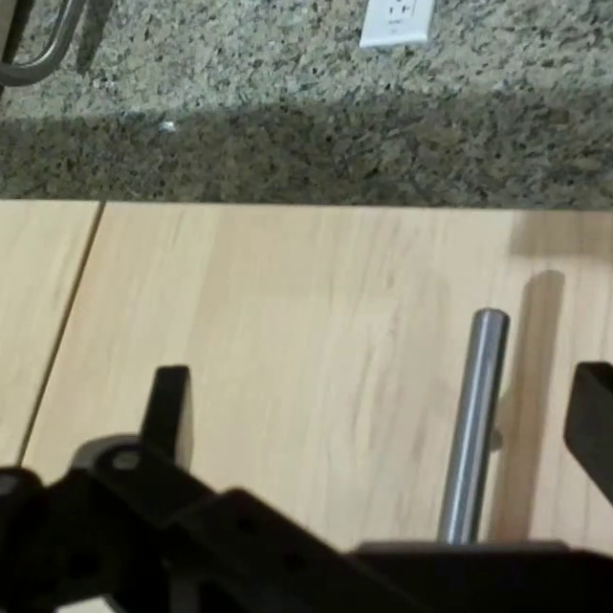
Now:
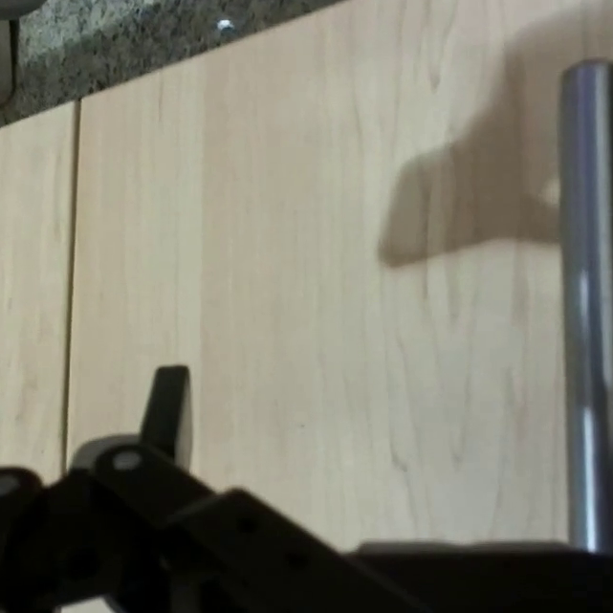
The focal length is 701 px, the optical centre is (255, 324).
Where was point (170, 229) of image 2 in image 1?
[162, 325]
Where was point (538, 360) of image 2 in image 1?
[423, 489]
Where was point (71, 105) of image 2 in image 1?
[95, 204]
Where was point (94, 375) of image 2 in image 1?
[60, 425]
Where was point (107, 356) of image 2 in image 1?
[77, 412]
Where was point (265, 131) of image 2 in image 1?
[258, 275]
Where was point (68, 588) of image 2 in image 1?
on the gripper
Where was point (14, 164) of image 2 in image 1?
[29, 232]
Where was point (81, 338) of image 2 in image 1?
[56, 391]
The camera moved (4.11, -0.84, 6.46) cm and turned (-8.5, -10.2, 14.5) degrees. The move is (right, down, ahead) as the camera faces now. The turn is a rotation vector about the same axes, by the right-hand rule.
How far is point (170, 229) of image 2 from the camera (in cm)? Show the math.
Same point in image 1: (162, 325)
Lens distortion: small
Corrected for the turn = (162, 325) rotated by (8.5, 10.2, -14.5) degrees = (276, 229)
Disparity in x = 276 - 170 = 106 px
Pixels from centre = 276 - 255 = 21 px
Depth = (focal length * move right - pixels from centre * move ahead) / disparity = (701 * 4.11 - 21 * 6.46) / 106 = (2881.11 - 135.66) / 106 = 2745.45 / 106 = 25.9 cm
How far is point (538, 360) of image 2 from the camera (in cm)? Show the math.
Same point in image 1: (423, 489)
Lens distortion: small
Corrected for the turn = (423, 489) rotated by (8.5, 10.2, -14.5) degrees = (582, 325)
Disparity in x = 582 - 538 = 44 px
Pixels from centre = 582 - 255 = 327 px
Depth = (focal length * move right - pixels from centre * move ahead) / disparity = (701 * 4.11 - 327 * 6.46) / 44 = (2881.11 - 2112.42) / 44 = 768.69 / 44 = 17.5 cm
